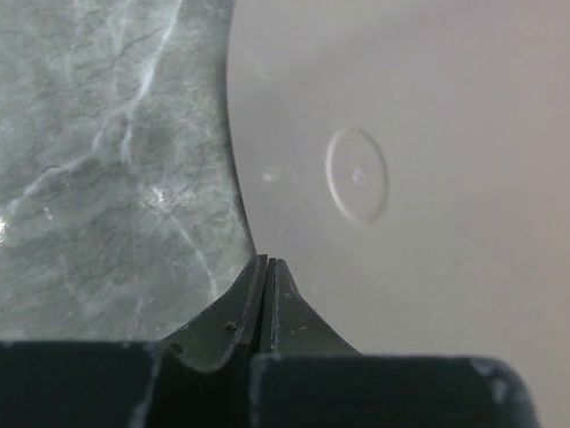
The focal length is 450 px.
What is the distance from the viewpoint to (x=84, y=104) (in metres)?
0.246

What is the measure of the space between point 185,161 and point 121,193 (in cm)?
4.3

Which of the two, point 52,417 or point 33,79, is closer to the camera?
point 52,417

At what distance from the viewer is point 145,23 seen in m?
0.262

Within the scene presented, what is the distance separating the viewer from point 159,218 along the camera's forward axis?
0.267m

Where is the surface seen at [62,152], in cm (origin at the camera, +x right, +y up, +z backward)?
(-11.9, 3.3, -24.1)

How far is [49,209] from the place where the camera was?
238mm

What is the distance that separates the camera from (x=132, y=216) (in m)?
0.259

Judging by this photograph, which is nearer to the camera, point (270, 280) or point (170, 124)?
point (270, 280)

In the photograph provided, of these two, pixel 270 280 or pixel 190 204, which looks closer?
pixel 270 280

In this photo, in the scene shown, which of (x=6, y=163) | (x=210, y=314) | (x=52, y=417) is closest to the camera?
(x=52, y=417)

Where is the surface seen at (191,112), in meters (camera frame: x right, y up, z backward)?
(-0.057, 0.062, -0.276)

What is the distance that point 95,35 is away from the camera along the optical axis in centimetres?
24.9

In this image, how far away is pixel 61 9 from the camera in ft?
0.788

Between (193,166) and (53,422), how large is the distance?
25.3cm

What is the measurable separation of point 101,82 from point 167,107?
3.8 cm

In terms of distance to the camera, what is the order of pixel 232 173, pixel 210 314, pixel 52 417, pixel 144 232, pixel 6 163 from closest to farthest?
pixel 52 417 < pixel 210 314 < pixel 6 163 < pixel 144 232 < pixel 232 173

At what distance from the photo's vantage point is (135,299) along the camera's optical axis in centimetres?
26.0

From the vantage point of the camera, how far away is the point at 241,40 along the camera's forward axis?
0.738ft

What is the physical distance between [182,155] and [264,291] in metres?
0.181

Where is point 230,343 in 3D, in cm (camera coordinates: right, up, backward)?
(-0.9, -2.2, -7.8)

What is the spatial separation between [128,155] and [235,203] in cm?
7.1

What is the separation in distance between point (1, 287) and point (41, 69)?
0.115 meters
